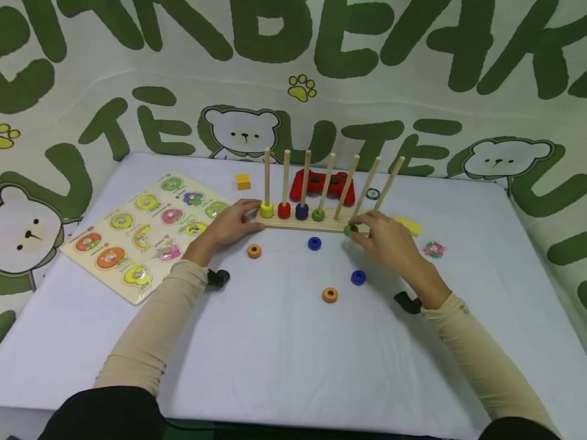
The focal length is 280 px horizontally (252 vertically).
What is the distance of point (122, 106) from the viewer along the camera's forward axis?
24.47 inches

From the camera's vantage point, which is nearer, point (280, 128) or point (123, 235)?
point (123, 235)

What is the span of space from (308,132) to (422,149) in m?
0.282

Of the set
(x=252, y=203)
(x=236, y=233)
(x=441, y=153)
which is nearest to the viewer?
(x=236, y=233)

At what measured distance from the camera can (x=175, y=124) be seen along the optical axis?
668 millimetres

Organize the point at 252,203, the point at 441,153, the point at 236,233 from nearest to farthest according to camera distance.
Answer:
1. the point at 236,233
2. the point at 252,203
3. the point at 441,153

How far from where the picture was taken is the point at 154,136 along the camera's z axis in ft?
2.305

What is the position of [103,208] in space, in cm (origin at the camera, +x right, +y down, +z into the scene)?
(-41.8, -2.9, 63.2)

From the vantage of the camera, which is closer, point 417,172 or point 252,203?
point 252,203

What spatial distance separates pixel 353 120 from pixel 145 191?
501 millimetres

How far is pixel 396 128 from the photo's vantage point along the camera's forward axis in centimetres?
62.7

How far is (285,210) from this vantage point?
23.99 inches

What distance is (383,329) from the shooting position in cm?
50.6

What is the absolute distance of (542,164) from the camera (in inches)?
25.49

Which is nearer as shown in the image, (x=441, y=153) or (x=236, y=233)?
(x=236, y=233)

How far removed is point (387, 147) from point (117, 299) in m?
0.661

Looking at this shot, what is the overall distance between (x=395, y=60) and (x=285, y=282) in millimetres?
499

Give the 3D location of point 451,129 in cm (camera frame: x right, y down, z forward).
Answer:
(35.0, -22.2, 61.9)

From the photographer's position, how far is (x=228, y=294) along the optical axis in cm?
52.9

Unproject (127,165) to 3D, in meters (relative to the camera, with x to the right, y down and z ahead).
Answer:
(-0.410, -0.150, 0.706)

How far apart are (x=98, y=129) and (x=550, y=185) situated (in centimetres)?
98.4

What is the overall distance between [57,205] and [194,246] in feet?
1.048

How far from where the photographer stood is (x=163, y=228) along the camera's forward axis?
604 mm
